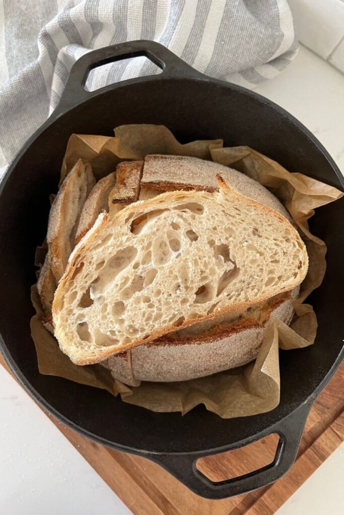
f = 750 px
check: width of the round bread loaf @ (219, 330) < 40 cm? yes
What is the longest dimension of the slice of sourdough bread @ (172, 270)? 19.0 cm
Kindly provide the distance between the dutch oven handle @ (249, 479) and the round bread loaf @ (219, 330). 11.4 cm
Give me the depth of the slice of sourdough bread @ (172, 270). 55.4 cm
